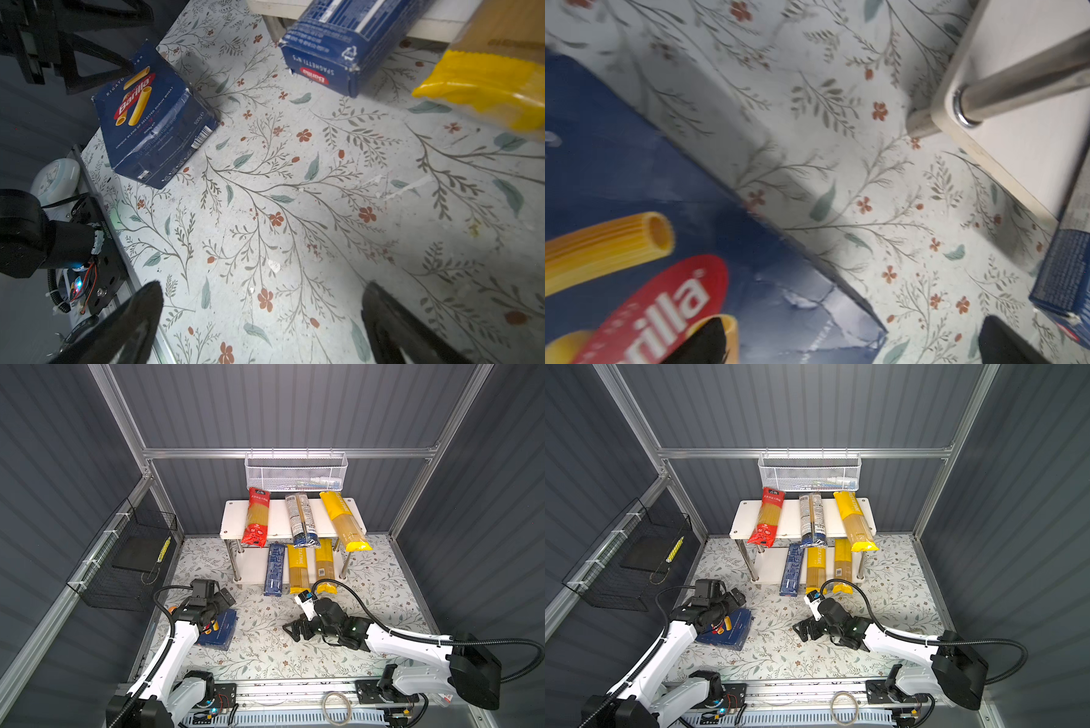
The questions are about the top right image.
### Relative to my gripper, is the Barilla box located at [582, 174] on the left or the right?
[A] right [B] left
B

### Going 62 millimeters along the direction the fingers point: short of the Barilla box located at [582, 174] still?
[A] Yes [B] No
B

